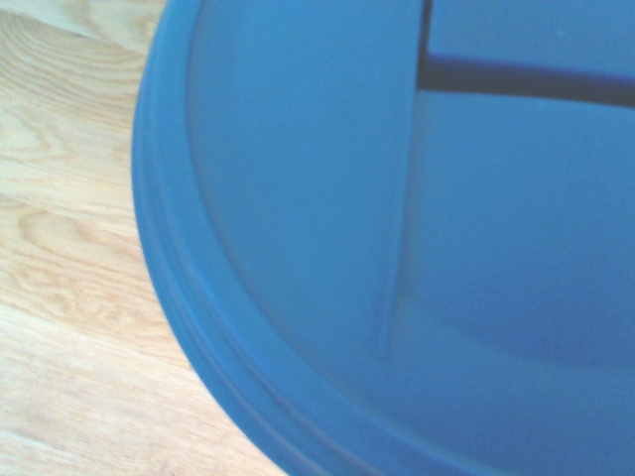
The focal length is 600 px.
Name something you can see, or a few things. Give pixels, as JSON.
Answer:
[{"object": "blurred blue lid", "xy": [398, 238]}]

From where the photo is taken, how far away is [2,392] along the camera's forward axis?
0.274m

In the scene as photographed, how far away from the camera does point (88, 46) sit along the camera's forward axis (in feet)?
1.092

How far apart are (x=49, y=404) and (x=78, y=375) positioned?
0.017 metres

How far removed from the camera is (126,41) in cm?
33.5

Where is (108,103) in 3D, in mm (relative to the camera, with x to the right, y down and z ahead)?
(-112, -69, 322)

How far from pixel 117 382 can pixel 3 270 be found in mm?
79

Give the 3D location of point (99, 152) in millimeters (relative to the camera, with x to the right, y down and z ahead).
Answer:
(-113, -41, 313)

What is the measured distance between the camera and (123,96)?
324 millimetres

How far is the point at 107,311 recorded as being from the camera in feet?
0.942

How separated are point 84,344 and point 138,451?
0.055 metres

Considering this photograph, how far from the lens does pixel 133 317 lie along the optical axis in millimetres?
287

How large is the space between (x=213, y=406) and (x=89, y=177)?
132 mm

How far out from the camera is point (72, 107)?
0.321m

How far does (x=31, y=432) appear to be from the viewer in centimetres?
26.9
